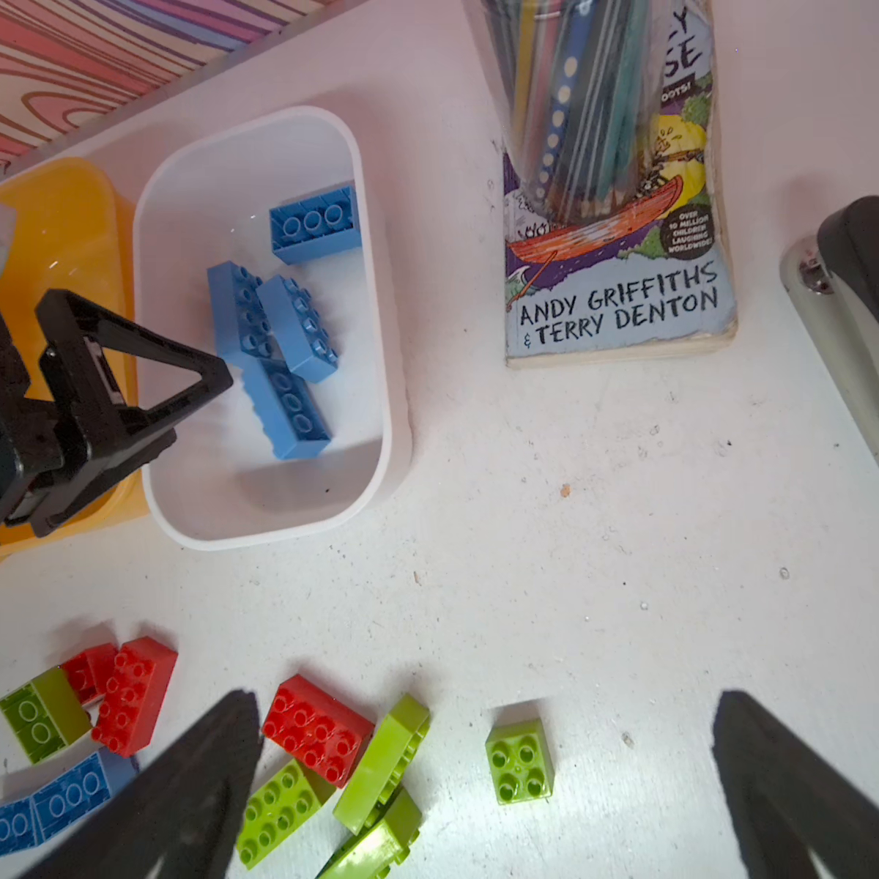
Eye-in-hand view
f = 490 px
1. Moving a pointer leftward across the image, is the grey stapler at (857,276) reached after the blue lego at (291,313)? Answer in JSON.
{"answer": "no"}
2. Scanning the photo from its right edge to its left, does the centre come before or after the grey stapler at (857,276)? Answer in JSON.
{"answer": "after"}
